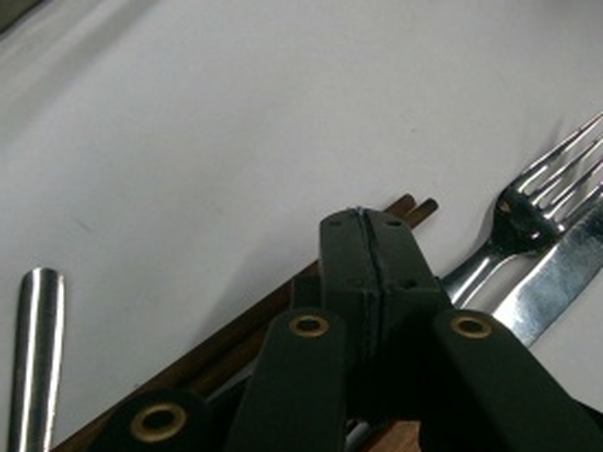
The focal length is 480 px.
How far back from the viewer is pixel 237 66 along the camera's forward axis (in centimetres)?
16.7

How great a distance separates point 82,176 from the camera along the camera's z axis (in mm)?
140

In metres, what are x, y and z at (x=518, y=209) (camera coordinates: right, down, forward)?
(0.070, -0.005, 0.151)

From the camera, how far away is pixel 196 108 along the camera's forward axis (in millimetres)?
156

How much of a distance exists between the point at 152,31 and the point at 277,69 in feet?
0.151

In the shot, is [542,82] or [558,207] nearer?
[558,207]

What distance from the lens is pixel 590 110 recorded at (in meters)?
0.181

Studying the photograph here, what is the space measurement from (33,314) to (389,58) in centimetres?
14.4

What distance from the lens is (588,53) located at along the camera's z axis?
0.196 m

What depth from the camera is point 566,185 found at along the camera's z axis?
0.520 feet

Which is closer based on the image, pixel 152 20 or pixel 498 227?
pixel 498 227

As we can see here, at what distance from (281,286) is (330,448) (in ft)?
0.276

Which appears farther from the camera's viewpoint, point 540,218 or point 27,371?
point 540,218

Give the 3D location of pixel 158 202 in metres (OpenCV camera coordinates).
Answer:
(-0.041, -0.007, 0.140)

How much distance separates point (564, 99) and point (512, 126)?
0.030 metres

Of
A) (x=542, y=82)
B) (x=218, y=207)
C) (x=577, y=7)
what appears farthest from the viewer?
(x=577, y=7)

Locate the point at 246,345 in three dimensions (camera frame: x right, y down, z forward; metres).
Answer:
(-0.014, 0.031, 0.124)

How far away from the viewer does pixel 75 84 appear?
154mm

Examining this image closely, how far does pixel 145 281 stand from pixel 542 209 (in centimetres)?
12.4

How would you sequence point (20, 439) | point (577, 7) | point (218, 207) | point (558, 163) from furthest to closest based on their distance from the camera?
1. point (577, 7)
2. point (558, 163)
3. point (218, 207)
4. point (20, 439)

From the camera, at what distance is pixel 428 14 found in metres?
0.193

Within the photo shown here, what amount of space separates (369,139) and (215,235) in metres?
0.062

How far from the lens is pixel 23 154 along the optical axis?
141 millimetres
